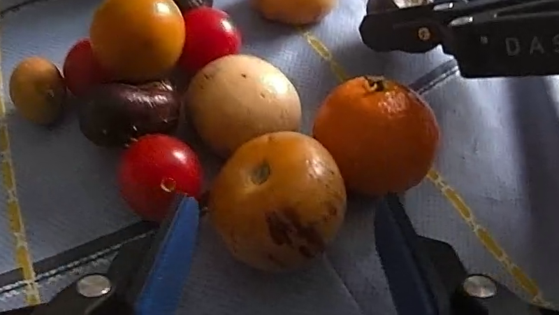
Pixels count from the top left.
If the red tomato at [158, 176] were picked up and set down at the spotted orange-brown fruit at [277, 200], which way would it have moved across the image: left or right? Right.
Ignoring left and right, is the red tomato at [158, 176] up or down from the pale round fruit at [242, 102] in the picture? Down.
Which horizontal direction does the pale round fruit at [242, 102] take toward the red tomato at [158, 176] in this image, right or left? Left.
Does the spotted orange-brown fruit at [277, 200] exceed the width that fits between gripper fingers opened to 2 centimeters? Yes.
On the screen, to get to the pale round fruit at [242, 102], which vertical direction does the spotted orange-brown fruit at [277, 200] need to take? Up.
